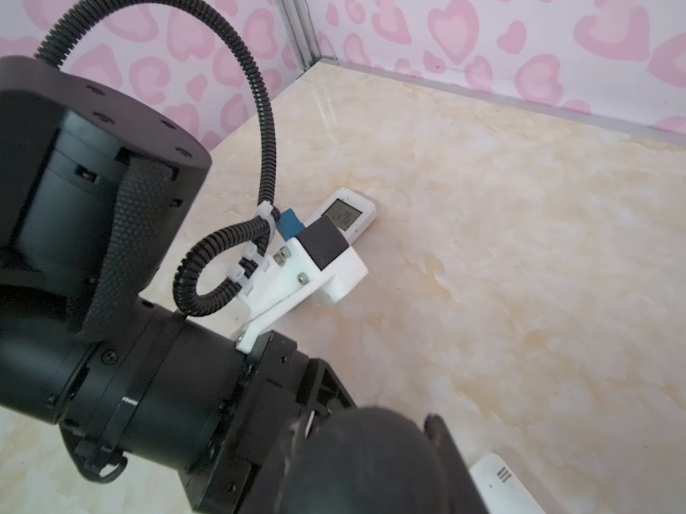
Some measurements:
(1) Please report the distance between the lens and pixel [297, 22]. A rough figure will do.
Solution: Somewhere near 59 centimetres.
(2) Could you work out the distance between pixel [362, 122] and pixel [77, 350]? A rough figure will do.
Solution: It's about 40 centimetres.
(3) i need the depth for pixel [426, 224]
A rough figure will do.
Solution: Its depth is about 35 centimetres.
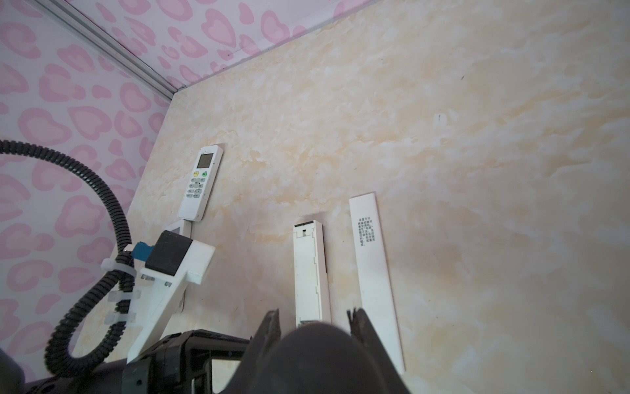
(4) Please report the distance between the lens and pixel [430, 370]. A rough figure will do.
Solution: Somewhere near 17 centimetres.
(5) Could you work out the distance between pixel [282, 106] and pixel [430, 370]? A rough figure will do.
Solution: It's about 36 centimetres.
(6) i need the depth for pixel [519, 141]
A rough figure will do.
Solution: Its depth is about 19 centimetres.
